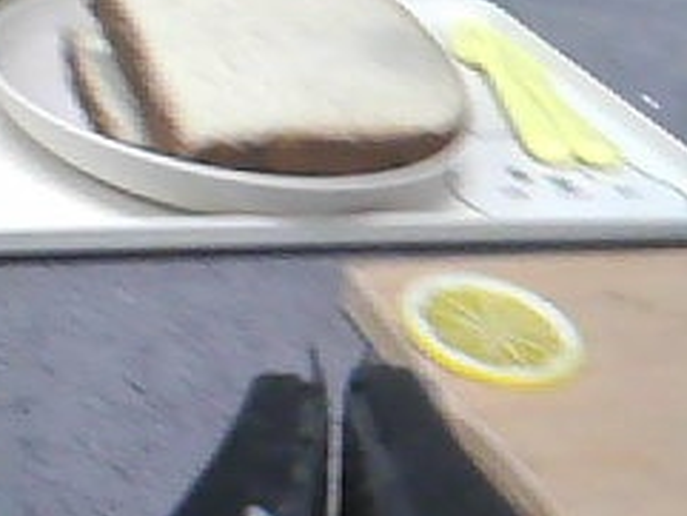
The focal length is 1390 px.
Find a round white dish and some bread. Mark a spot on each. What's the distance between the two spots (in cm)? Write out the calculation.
Round white dish: pixel (21, 58), depth ≈ 57.3 cm
Bread: pixel (280, 72), depth ≈ 52.9 cm
Difference across the image ≈ 10.8 cm
Depth difference = 57.3 - 52.9 = 4.4 cm
Distance = √(difference across the image² + depth difference²) = √(10.8² + 4.4²) = 11.7 cm
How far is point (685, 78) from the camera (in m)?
0.774
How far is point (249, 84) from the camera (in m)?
0.518
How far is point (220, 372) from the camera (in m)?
0.428
